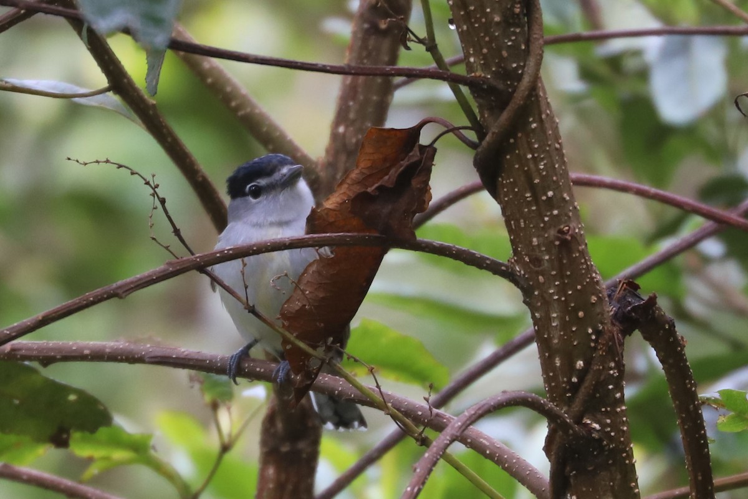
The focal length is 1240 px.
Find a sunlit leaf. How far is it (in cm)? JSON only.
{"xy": [394, 355], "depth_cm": 68.7}
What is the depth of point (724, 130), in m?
0.875
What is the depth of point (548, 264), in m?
0.488
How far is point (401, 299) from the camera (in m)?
0.822
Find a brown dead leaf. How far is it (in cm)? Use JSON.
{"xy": [354, 269], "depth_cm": 49.5}
